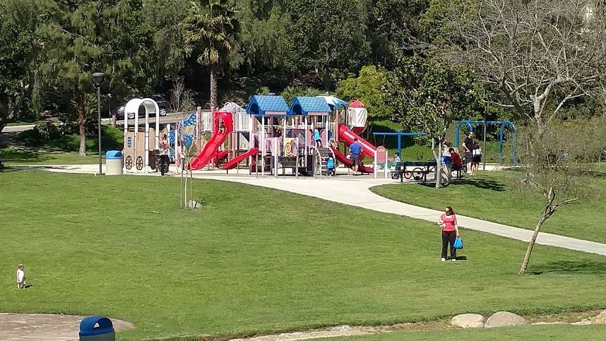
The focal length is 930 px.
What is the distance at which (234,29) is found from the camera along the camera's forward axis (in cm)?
6602

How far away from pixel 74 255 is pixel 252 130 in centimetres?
2334

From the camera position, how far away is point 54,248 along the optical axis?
28.0m

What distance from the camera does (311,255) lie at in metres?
27.7

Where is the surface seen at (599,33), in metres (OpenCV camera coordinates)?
(17.60, -8.12, 55.21)

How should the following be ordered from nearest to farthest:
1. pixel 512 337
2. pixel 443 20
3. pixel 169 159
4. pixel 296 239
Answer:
pixel 512 337 → pixel 296 239 → pixel 169 159 → pixel 443 20

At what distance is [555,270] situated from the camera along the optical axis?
82.7ft

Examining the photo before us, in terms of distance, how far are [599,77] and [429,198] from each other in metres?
18.7

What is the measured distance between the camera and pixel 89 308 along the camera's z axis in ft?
67.0

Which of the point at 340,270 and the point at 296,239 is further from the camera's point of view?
the point at 296,239

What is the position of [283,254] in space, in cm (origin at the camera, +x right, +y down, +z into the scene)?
(-58, 250, 2777)

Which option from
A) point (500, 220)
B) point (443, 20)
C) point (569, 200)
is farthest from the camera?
point (443, 20)

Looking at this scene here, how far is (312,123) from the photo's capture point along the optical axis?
1972 inches

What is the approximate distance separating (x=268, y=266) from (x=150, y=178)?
1896cm

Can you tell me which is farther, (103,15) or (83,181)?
(103,15)

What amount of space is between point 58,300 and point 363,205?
1828cm

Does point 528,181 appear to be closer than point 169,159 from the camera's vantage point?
Yes

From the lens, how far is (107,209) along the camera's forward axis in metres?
35.6

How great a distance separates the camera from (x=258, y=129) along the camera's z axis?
50.6 meters

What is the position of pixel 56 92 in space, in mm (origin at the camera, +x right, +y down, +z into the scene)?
(-18598, -5870, 70680)

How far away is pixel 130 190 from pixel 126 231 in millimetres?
8622

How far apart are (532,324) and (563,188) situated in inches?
260

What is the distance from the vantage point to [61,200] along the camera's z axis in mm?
37538
